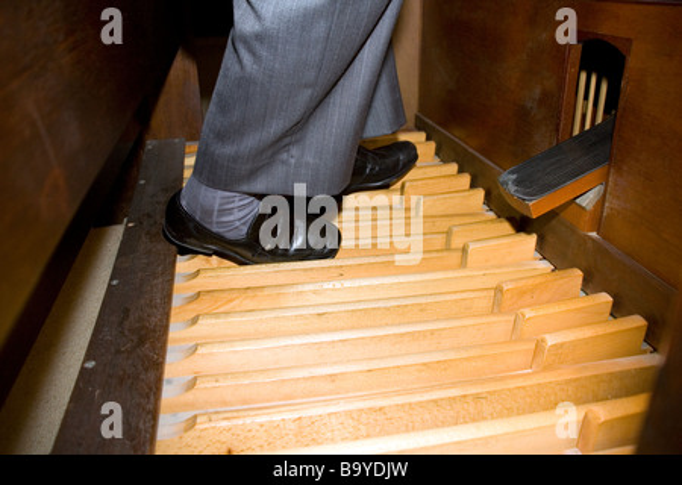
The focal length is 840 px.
### Measure longest side of the black leather dress shoe @ (252, 241). Report lengths in mm. Just the number.
284

### How long is the wooden slat @ (406, 409) at its longest point? Report lengths in mm. Just the number.
617

### Who's farther from the camera here, the black leather dress shoe @ (252, 241) or the wooden organ pedalboard?
black leather dress shoe

### What's the depth of the wooden slat @ (406, 409) in this frame? Report lengths in mm. Just the number.
1031

